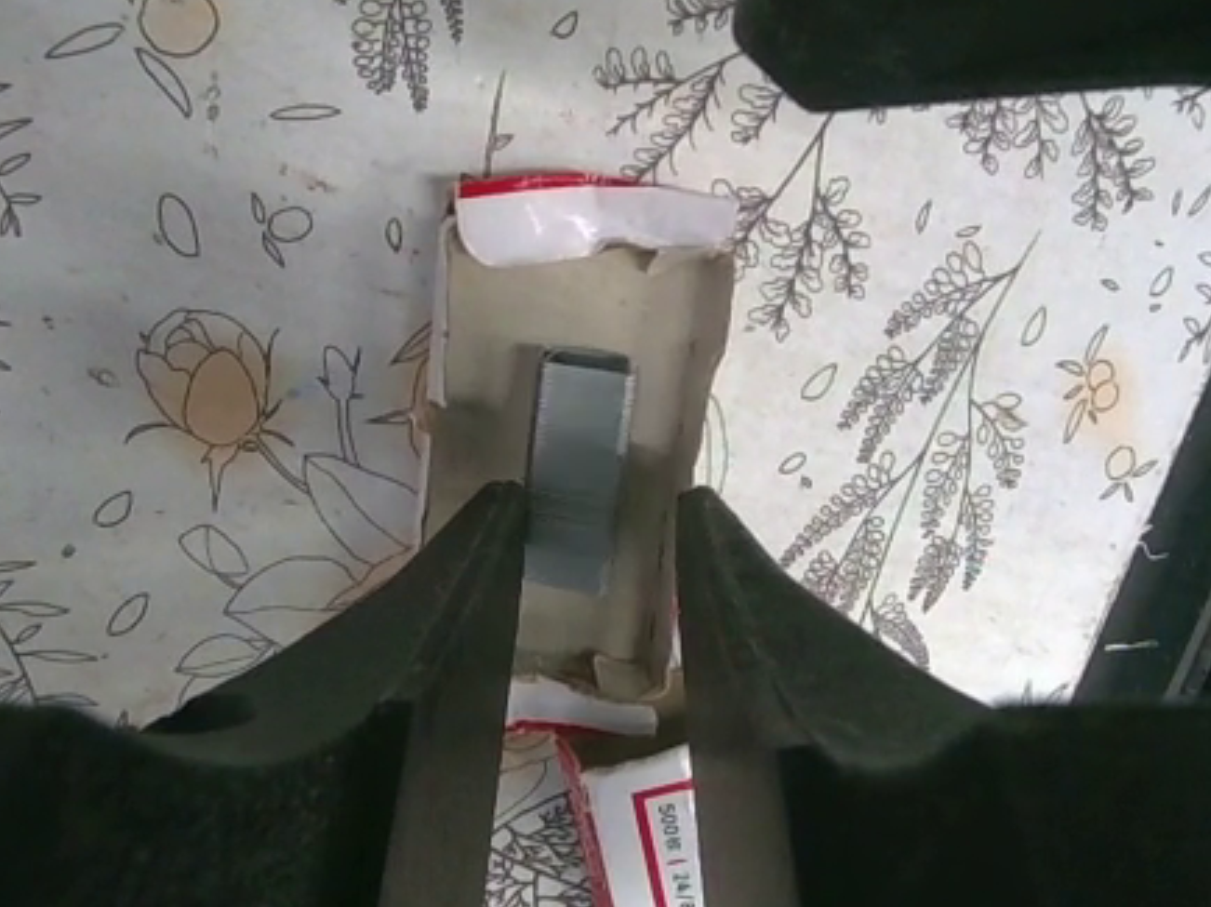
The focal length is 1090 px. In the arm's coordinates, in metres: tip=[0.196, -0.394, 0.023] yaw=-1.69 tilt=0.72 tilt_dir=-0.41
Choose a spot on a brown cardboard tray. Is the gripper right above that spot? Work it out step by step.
Brown cardboard tray: pixel (671, 313)
Spot straight below the gripper: (580, 487)
Error right in the picture ≈ 0.014 m
Error up in the picture ≈ 0.025 m
Picture right, in the arm's axes = (cos(yaw), sin(yaw)) = (cos(-1.69), sin(-1.69)) = (-0.119, -0.993)
Picture up, in the arm's axes = (-sin(yaw), cos(yaw)) = (0.993, -0.119)
Move = error right * picture right + error up * picture up = 0.014 * (-0.119, -0.993) + 0.025 * (0.993, -0.119) = (0.023, -0.017) m
Target = tip + move = (0.196, -0.394) + (0.023, -0.017) = (0.219, -0.411) m
Distance to move = sqrt(0.023^2 + (-0.017)^2) = 0.029 m
Lined up (within 0.02 m)? 0.029 >= 0.02, so no
